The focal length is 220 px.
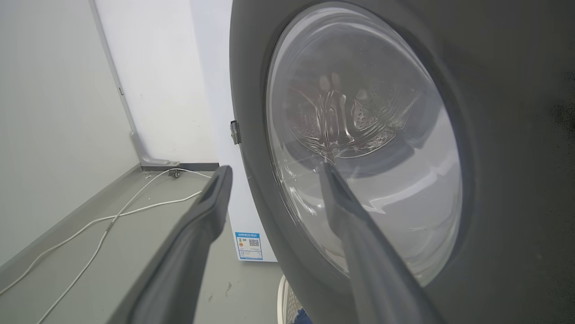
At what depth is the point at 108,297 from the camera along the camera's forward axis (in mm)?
602

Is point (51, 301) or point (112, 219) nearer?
point (51, 301)

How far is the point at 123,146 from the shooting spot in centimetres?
107.8

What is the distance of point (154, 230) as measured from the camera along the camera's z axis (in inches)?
33.02

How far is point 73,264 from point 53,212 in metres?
0.215

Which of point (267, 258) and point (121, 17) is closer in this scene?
point (267, 258)

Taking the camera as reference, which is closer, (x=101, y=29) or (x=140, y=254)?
(x=140, y=254)

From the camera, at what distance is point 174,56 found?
93.9 cm

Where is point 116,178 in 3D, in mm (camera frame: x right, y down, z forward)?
(-811, 108, 1039)

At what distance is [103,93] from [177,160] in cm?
45.0

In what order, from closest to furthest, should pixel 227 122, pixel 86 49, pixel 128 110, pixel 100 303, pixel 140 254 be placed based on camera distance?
pixel 227 122, pixel 100 303, pixel 140 254, pixel 86 49, pixel 128 110

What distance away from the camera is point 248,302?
22.62 inches

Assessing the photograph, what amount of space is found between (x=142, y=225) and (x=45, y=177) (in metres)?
0.363

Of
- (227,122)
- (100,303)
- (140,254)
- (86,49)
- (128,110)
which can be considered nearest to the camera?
(227,122)

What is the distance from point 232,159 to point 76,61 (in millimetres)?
856

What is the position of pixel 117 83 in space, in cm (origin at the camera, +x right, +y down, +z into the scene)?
(-78.5, -34.0, 101.1)

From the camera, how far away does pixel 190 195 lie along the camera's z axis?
1.034 meters

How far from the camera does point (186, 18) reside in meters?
0.853

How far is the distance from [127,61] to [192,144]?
18.33 inches

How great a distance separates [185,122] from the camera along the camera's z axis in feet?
3.580

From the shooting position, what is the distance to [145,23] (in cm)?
88.4

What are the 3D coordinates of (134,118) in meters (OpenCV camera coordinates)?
(-0.765, -0.191, 1.101)

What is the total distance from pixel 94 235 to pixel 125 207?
0.167 m
